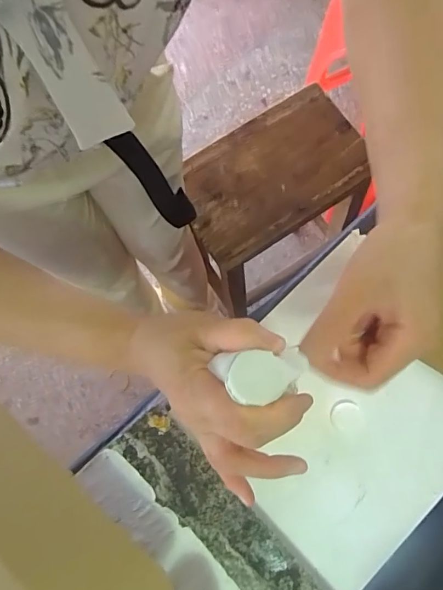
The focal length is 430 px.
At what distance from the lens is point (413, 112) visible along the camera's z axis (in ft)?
0.887

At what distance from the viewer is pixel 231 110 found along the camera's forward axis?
58.19 inches

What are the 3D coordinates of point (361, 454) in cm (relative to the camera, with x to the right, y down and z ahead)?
(14.5, 16.5, 41.4)

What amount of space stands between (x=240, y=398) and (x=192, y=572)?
0.819 feet

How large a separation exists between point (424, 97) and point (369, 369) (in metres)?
0.165

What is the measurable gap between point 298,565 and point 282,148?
0.676 meters

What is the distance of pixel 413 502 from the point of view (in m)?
0.398

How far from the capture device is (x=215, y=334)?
0.260m

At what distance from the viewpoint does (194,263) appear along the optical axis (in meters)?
0.939

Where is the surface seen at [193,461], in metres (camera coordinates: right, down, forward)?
(-0.027, 0.164, 0.403)

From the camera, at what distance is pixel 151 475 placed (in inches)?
15.79

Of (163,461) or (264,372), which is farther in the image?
(163,461)

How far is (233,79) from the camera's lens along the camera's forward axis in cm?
151.4

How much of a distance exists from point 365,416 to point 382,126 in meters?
0.276

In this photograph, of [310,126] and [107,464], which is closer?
[107,464]

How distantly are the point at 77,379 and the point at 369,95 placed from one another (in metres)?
1.130

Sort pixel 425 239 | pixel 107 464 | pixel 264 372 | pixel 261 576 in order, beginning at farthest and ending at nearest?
pixel 107 464
pixel 261 576
pixel 425 239
pixel 264 372

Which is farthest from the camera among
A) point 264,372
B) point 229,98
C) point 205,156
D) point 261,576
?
point 229,98

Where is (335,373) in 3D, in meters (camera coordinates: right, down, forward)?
(0.070, 0.049, 0.255)

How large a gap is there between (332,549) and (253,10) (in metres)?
1.688

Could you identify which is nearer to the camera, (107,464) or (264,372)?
(264,372)

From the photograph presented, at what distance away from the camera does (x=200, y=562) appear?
14.59 inches

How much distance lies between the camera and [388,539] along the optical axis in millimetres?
388
